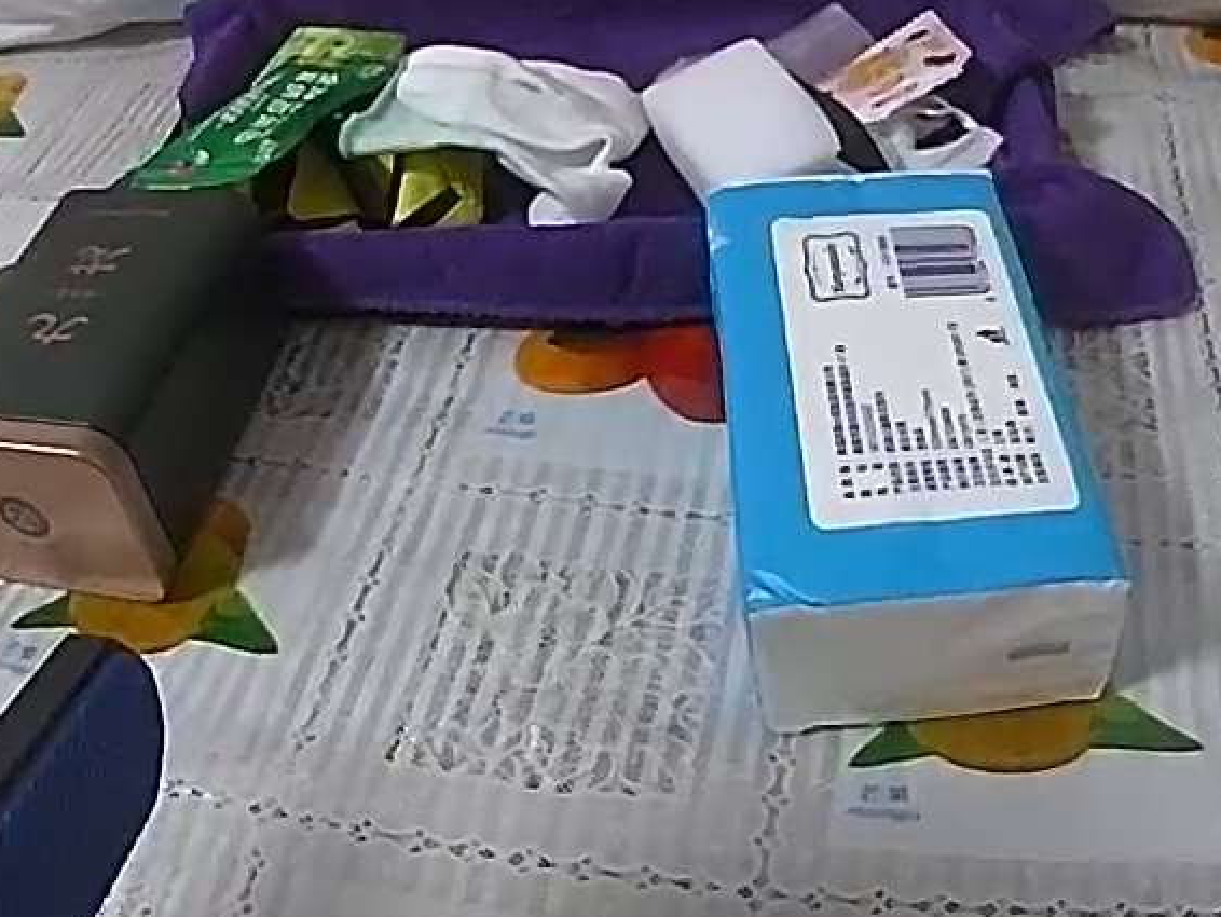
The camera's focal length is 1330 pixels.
### Distance from the blue tissue pack at [904, 419] to the dark tin box at [95, 387]? Reply in plain English.
From the dark tin box at [95, 387] to the blue tissue pack at [904, 419] it is 22.0 centimetres.

### how wide would u say the blue tissue pack at [904, 419] is
Reply in plain English.
The width across the blue tissue pack at [904, 419] works out to 8.8 centimetres.

